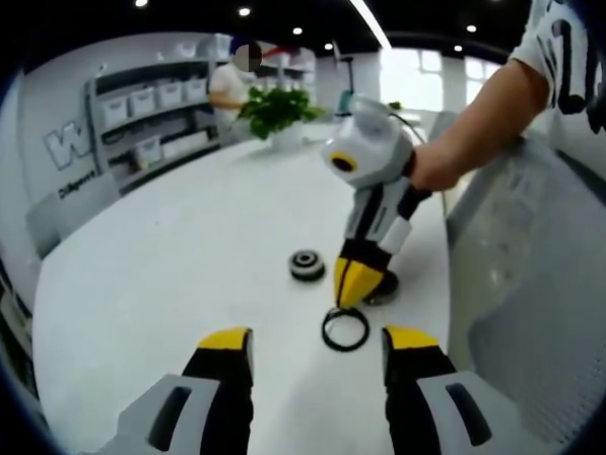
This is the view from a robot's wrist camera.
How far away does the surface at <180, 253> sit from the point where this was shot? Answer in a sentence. I'd say 32.3 centimetres.
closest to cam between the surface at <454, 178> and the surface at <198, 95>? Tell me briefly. The surface at <454, 178>, it seems.
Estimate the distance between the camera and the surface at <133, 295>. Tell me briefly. 24.2 centimetres from the camera.
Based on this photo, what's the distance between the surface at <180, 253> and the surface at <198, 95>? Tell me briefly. Straight line: 230.6 centimetres.
